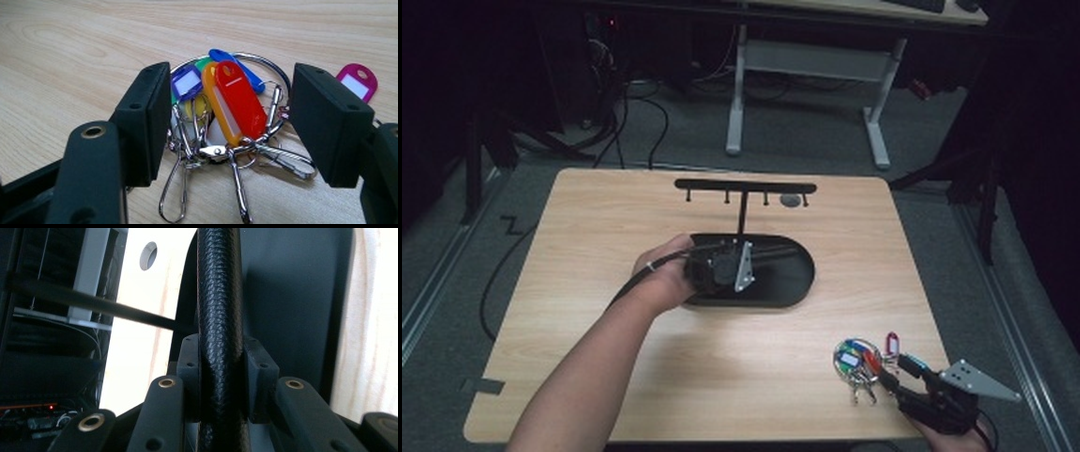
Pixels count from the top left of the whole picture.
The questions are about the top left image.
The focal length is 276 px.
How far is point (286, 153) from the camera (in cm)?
12.9
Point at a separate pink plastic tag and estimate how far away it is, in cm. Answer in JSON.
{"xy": [358, 80], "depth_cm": 15.7}
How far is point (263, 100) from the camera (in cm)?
16.5
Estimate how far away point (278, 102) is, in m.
0.154
